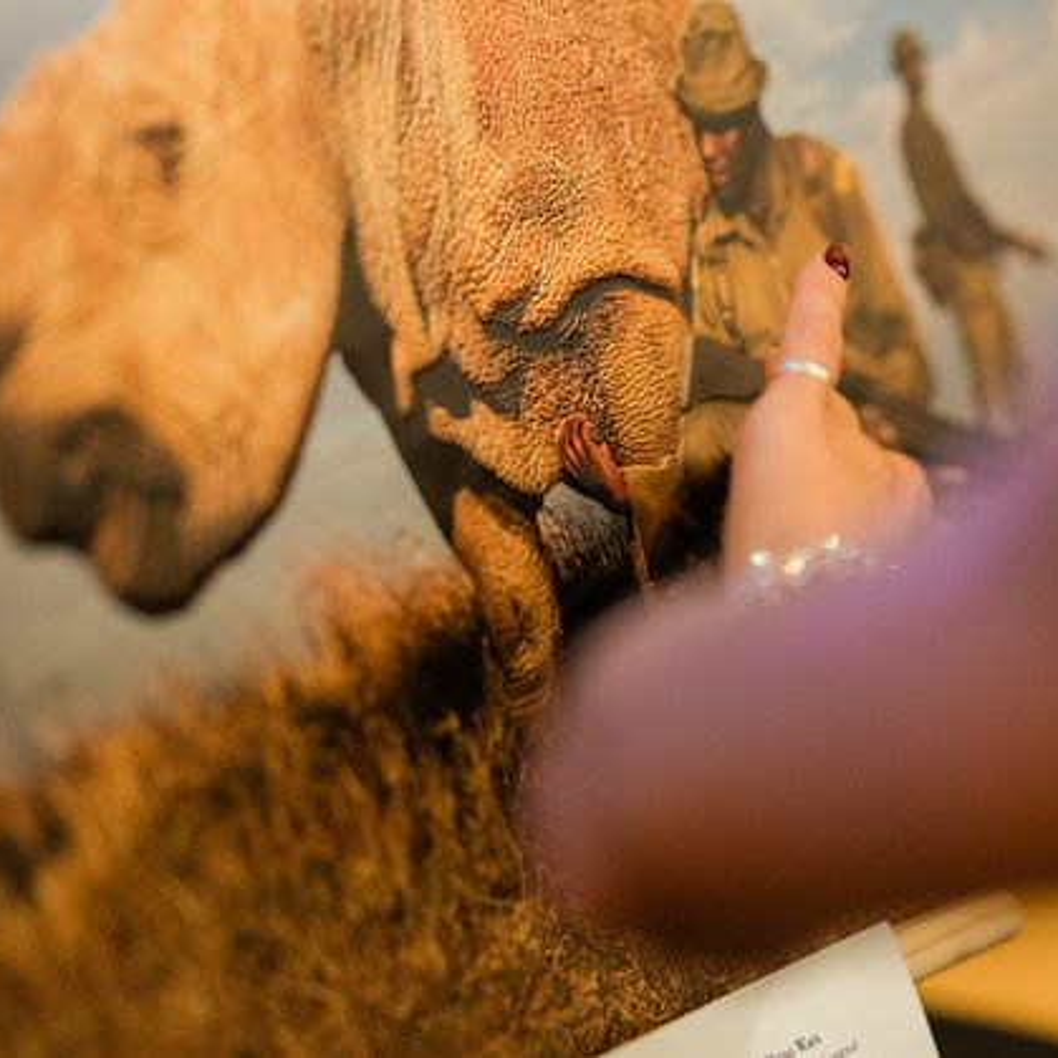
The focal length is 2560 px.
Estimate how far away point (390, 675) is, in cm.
70.2
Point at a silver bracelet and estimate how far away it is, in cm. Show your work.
Position in the image: (804, 569)
Opposite edges: (731, 584), (895, 564)
Apparent size = √((895 - 731)² + (584 - 564)²) = 165 px
Real size ≈ 5.3 cm
Depth = focal length × real size / apparent size = 2560 × 5.3 / 165 = 82.2 cm
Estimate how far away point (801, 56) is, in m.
0.838
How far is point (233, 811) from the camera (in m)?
0.669
